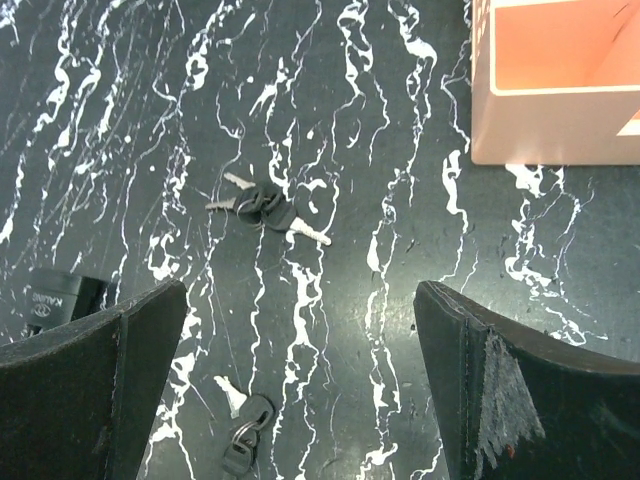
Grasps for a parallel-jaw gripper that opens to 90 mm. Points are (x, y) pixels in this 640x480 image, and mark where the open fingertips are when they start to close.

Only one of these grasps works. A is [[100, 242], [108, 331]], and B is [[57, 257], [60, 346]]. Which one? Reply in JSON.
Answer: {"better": "B", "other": "slips"}

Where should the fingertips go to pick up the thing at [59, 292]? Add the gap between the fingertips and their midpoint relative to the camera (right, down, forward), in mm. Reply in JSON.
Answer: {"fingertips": [[57, 343], [81, 263]], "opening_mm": 71, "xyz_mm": [-221, 52, 343]}

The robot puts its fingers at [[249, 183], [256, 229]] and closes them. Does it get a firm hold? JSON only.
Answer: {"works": true}

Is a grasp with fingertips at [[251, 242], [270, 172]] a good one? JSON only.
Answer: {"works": true}

